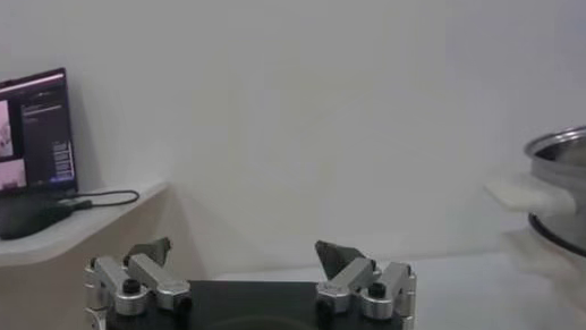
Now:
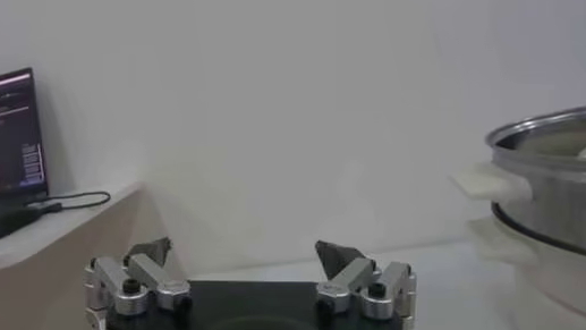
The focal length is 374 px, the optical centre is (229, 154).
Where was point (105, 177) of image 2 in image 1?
[134, 176]
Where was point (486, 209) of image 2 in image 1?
[523, 221]
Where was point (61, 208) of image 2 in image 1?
[91, 205]
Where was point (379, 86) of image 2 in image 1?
[409, 92]
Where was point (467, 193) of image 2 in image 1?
[504, 204]
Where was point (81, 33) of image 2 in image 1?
[112, 35]
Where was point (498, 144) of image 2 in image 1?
[537, 154]
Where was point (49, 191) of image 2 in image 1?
[78, 188]
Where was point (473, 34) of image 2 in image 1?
[509, 40]
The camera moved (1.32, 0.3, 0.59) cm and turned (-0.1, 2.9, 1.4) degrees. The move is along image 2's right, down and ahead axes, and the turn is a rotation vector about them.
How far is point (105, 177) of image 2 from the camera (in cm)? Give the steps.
In image 1: (134, 176)
Lens distortion: small
With the camera's turn undone = (134, 176) rotated by (0.1, -2.9, -1.4) degrees = (114, 178)
Disparity in x = 114 - 105 = 9 px, too small to triangulate
Depth by eye ~ 75.2 cm
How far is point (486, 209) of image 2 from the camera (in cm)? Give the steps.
In image 1: (523, 221)
Lens distortion: small
With the camera's turn undone = (523, 221) rotated by (0.1, -2.9, -1.4) degrees = (495, 211)
Disparity in x = 495 - 486 = 9 px, too small to triangulate
Depth by eye ~ 61.2 cm
